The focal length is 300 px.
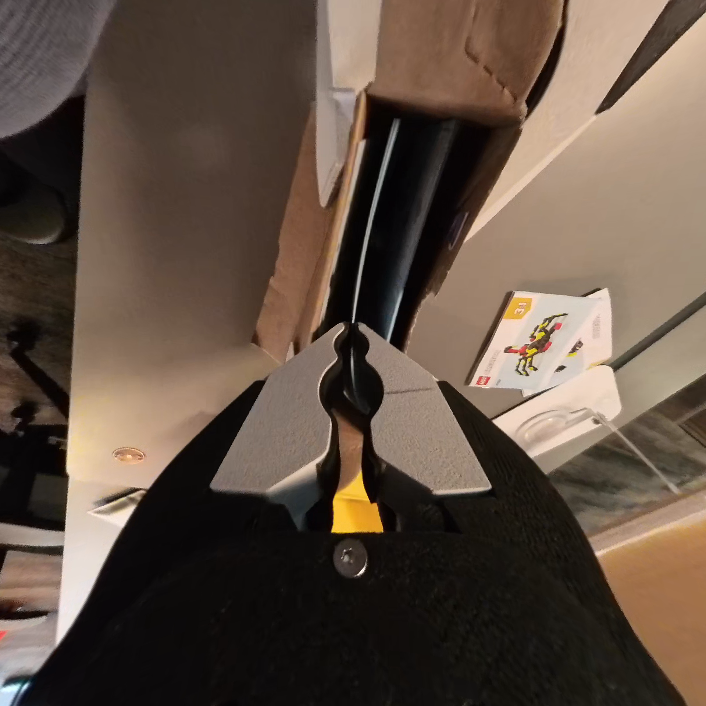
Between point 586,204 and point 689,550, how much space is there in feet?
1.19

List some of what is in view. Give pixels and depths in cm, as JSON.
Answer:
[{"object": "box", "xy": [305, 248], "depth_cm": 14.6}, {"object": "table", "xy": [172, 229], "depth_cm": 22.6}]

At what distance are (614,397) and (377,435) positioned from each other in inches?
21.12

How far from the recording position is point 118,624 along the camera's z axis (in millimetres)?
45

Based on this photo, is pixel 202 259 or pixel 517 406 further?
pixel 517 406

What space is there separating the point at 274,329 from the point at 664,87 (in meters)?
0.32

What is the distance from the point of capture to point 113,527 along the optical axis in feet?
1.77

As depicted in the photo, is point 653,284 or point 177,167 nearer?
point 177,167

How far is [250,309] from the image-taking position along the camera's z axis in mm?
277

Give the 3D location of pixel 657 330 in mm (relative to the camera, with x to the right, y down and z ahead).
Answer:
(382, -28, 372)

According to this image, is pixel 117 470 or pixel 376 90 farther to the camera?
pixel 117 470

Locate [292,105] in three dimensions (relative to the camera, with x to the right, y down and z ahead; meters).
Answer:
(-0.039, -0.160, 0.191)

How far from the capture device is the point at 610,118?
8.64 inches

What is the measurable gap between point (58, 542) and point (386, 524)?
2.494 feet

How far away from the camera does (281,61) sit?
0.18 meters

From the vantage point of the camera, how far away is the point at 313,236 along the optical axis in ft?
0.46

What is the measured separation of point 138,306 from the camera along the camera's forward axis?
25.9 cm

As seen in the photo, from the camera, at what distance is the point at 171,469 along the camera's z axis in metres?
0.07
